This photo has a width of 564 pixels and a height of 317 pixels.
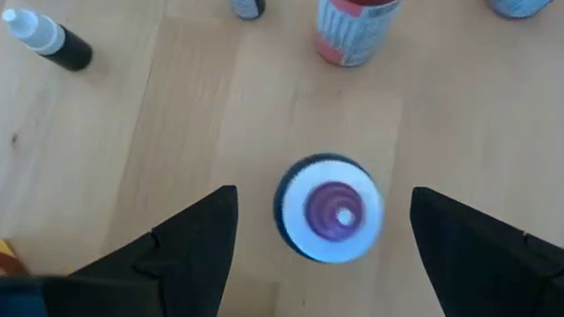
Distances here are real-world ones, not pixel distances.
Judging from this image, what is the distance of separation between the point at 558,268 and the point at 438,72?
0.155m

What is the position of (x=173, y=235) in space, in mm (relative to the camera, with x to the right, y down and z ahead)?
(-22, 15, 75)

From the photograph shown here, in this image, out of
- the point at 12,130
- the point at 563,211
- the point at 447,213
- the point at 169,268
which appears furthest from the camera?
the point at 12,130

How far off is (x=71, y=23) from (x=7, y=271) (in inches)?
5.40

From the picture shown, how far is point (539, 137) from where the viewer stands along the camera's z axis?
189mm

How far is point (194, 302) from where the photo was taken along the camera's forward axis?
0.075 meters

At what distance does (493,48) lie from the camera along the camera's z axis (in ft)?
0.640

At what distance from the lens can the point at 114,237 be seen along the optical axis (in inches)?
7.78

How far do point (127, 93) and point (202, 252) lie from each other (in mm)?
155

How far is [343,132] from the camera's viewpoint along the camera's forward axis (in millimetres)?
196

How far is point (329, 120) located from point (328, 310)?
98mm

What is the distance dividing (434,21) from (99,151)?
0.653 feet

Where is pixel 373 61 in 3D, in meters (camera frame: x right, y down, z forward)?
(0.051, -0.054, 0.199)

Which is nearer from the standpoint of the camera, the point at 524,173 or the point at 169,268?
the point at 169,268

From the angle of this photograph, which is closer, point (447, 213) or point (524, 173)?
point (447, 213)

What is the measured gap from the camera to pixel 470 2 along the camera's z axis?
198 millimetres

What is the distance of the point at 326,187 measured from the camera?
96 millimetres

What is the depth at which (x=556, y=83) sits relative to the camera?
0.627 ft

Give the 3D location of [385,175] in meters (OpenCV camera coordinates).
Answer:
(0.055, 0.009, 0.192)

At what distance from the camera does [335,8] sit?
14.4cm

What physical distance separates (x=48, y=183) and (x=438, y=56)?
22.5cm

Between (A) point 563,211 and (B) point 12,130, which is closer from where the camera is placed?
(A) point 563,211

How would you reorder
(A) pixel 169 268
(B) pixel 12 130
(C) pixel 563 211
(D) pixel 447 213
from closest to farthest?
(A) pixel 169 268 < (D) pixel 447 213 < (C) pixel 563 211 < (B) pixel 12 130
